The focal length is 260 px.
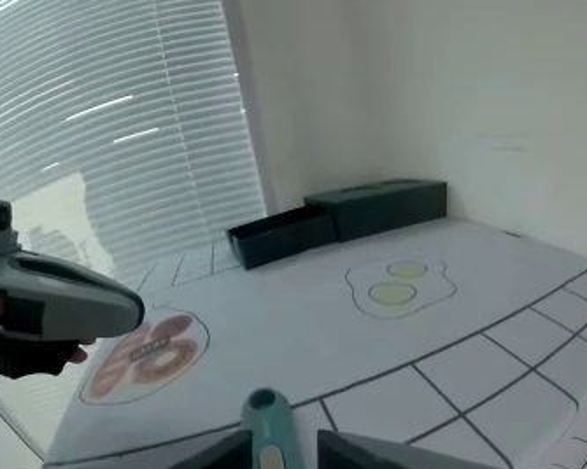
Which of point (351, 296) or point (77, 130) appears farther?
point (77, 130)

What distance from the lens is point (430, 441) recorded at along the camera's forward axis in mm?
98

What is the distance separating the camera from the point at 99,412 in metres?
0.149

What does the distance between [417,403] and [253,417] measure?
0.319ft

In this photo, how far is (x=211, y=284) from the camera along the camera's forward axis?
1.181 feet

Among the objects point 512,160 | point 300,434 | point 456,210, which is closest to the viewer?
point 300,434

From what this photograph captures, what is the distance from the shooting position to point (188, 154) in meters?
0.594

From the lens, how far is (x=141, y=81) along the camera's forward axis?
1.773 feet

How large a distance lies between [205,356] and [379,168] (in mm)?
593

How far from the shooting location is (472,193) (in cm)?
41.4

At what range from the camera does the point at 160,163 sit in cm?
58.0

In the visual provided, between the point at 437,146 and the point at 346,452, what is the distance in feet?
1.743

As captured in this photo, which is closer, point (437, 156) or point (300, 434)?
point (300, 434)

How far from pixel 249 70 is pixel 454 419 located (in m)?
0.680

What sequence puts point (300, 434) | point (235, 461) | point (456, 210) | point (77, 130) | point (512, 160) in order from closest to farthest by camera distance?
point (235, 461) < point (300, 434) < point (512, 160) < point (456, 210) < point (77, 130)

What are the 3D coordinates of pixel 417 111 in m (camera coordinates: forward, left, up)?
(0.494, -0.236, 0.247)

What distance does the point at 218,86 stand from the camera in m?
0.586

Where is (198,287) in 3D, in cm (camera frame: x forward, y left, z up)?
(35.7, 13.5, -7.2)

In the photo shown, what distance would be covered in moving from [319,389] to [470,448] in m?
0.095

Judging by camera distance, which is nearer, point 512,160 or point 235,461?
point 235,461

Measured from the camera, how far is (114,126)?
0.540m

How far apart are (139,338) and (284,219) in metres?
0.338

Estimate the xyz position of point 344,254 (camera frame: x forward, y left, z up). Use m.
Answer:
(0.371, -0.071, -0.027)
